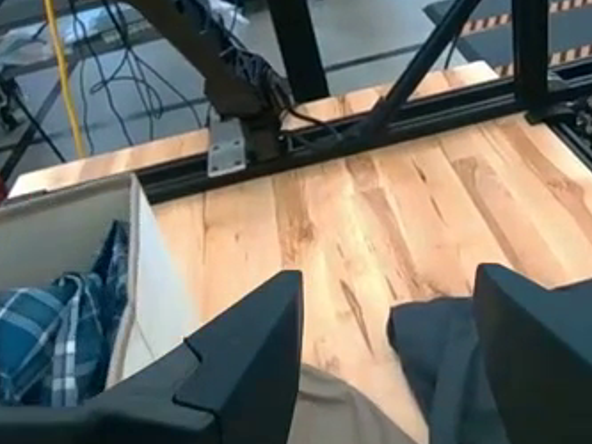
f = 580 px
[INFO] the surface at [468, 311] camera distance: 49.2 centimetres
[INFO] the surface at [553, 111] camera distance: 72.2 centimetres
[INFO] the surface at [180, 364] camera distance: 7.0 centimetres
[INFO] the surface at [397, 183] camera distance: 69.8 centimetres
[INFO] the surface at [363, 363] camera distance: 50.6 centimetres
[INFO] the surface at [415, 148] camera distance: 74.8 centimetres
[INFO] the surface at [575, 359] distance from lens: 6.9 centimetres
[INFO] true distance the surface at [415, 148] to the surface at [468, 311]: 31.0 centimetres
